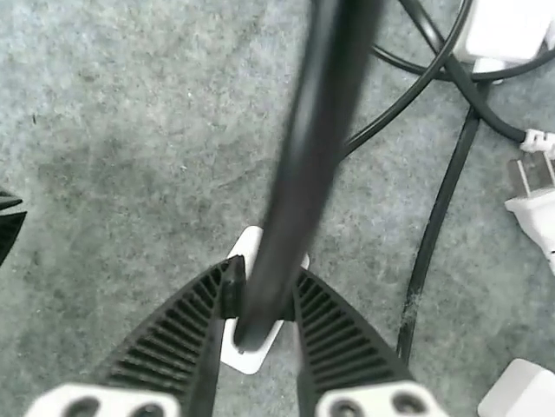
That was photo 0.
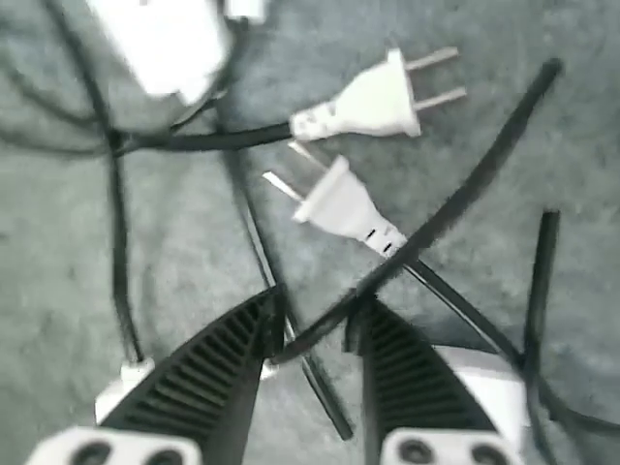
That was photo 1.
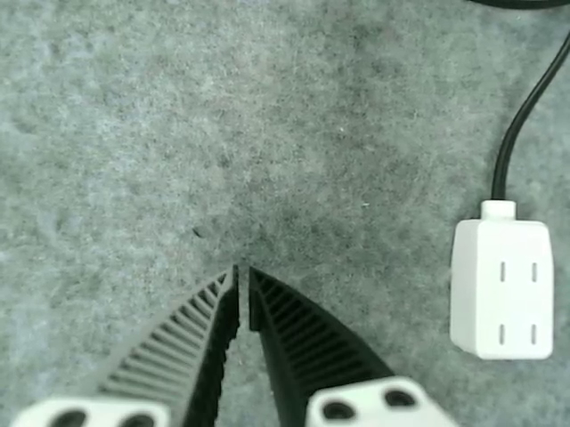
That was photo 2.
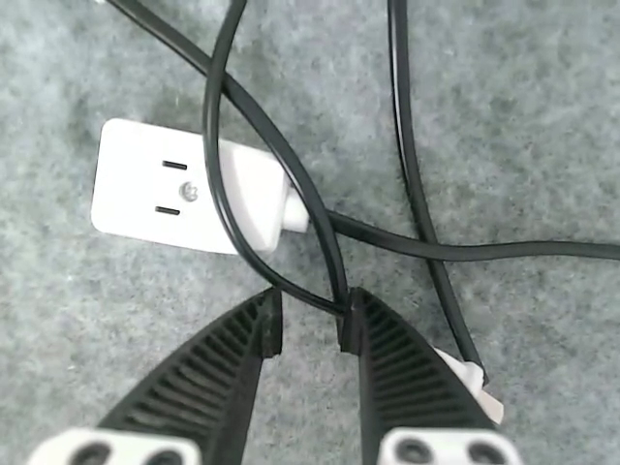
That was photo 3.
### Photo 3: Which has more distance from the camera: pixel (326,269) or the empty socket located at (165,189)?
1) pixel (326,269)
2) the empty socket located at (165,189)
1

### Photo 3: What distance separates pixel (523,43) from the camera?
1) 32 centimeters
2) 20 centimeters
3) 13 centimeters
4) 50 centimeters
3

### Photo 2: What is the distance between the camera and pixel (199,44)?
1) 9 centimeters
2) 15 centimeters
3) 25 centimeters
2

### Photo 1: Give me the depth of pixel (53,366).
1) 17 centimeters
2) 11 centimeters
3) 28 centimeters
1

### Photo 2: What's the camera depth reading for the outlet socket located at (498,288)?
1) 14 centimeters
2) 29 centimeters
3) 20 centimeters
1

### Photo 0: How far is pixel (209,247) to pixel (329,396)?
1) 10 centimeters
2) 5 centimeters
1

